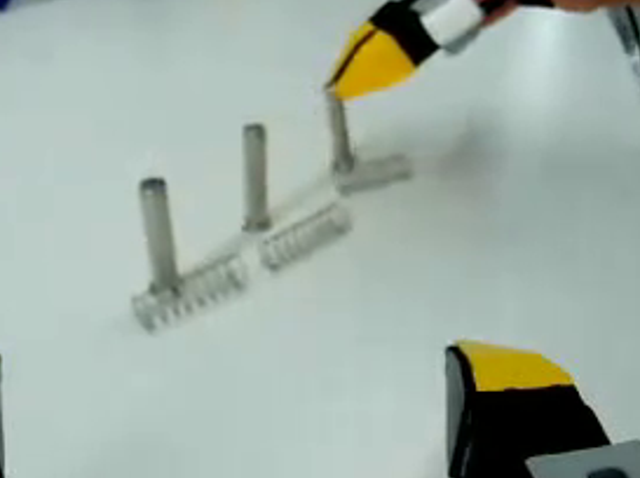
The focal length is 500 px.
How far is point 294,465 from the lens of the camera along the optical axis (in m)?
0.161

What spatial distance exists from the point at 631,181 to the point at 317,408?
11.60 inches

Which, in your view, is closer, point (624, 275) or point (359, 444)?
point (359, 444)

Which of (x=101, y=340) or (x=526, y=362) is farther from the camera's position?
(x=101, y=340)

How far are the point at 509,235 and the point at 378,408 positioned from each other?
5.51 inches

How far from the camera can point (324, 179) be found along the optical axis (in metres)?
0.318

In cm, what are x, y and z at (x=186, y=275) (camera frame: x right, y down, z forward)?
(-6.3, 1.9, 23.4)

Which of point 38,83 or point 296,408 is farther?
point 38,83

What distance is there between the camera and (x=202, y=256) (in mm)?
250

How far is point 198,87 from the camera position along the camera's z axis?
0.450 metres

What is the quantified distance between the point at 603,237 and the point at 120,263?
27.7 cm

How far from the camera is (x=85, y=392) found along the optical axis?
174 millimetres

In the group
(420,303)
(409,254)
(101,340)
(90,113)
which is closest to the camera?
(101,340)

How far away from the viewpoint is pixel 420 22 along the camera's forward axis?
10.06 inches

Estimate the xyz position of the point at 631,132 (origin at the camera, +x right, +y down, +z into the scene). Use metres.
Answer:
(0.303, -0.078, 0.401)

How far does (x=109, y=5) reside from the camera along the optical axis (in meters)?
0.847

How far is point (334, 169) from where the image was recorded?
32.5 centimetres

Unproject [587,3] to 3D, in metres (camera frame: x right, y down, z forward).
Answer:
(0.178, -0.132, 0.258)

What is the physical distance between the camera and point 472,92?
46.2cm

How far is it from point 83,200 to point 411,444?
233 mm

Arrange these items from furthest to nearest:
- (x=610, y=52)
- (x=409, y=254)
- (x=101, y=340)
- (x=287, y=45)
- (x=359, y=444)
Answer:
1. (x=610, y=52)
2. (x=287, y=45)
3. (x=409, y=254)
4. (x=101, y=340)
5. (x=359, y=444)

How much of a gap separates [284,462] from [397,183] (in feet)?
0.658

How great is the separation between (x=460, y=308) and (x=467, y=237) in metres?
0.057
